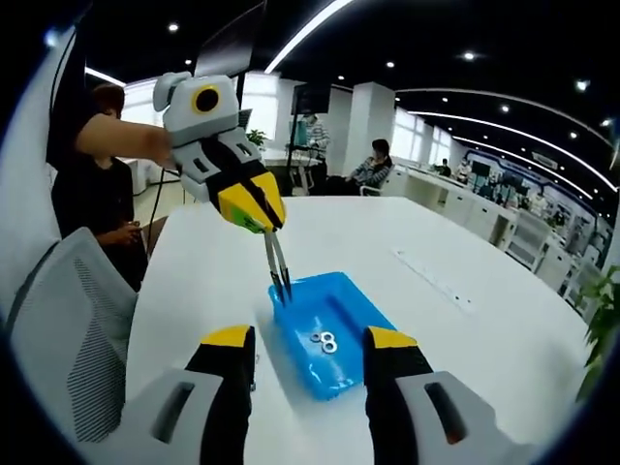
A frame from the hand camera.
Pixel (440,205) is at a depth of 11.8 feet.
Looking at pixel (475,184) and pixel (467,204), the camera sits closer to pixel (467,204).
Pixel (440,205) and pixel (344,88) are 11.6 feet apart.
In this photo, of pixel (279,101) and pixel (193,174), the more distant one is pixel (279,101).
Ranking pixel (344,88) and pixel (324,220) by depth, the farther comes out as pixel (344,88).
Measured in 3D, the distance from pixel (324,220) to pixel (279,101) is 14.3 feet.
